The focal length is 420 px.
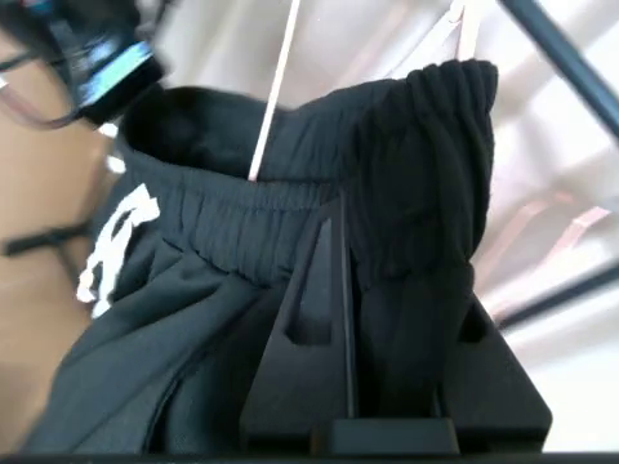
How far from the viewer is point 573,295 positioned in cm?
45.9

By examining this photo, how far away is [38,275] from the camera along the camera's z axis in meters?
1.19

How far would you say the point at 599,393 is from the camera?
2.164ft

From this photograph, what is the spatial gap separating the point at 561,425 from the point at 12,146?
5.358 ft

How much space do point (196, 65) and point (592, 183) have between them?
1.01 meters

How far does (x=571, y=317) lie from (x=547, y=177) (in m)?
0.24

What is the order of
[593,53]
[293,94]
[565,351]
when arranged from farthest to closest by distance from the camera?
1. [293,94]
2. [565,351]
3. [593,53]

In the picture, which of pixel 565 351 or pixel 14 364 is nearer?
pixel 565 351

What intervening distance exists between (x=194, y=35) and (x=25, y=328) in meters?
0.88

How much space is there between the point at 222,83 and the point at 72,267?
0.69 metres

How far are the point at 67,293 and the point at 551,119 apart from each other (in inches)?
49.09

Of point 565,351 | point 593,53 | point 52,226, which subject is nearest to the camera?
point 593,53

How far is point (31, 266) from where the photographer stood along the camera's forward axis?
1.20m

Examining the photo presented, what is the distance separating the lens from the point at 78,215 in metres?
1.34

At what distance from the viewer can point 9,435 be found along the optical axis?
993mm

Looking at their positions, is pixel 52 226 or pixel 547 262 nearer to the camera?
pixel 547 262

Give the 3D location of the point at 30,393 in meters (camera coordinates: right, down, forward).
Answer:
(-0.678, 0.395, 1.051)

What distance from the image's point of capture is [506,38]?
0.61 m

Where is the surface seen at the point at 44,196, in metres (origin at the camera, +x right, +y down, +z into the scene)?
(-0.803, -0.108, 1.315)

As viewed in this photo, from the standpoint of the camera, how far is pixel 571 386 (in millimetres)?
688

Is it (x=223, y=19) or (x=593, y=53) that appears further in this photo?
(x=223, y=19)

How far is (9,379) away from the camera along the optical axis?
3.428 ft

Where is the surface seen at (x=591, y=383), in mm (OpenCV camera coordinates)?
(474, 255, 663)
